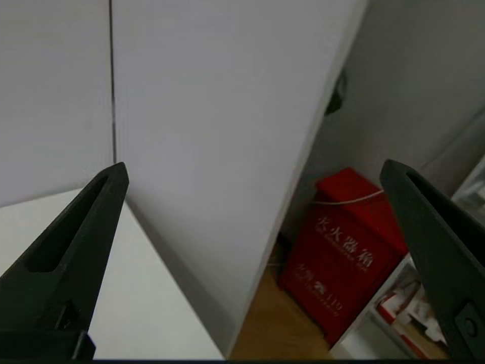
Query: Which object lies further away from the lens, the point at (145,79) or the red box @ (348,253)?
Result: the red box @ (348,253)
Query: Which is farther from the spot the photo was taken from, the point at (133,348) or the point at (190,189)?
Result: the point at (190,189)
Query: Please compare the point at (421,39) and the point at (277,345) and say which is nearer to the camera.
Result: the point at (421,39)
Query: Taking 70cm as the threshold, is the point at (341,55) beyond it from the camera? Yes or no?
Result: no
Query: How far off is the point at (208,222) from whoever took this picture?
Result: about 56.1cm
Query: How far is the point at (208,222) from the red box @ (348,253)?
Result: about 65.9cm
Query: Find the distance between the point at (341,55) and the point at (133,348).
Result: about 46.1cm
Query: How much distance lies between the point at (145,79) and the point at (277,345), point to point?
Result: about 103.3cm
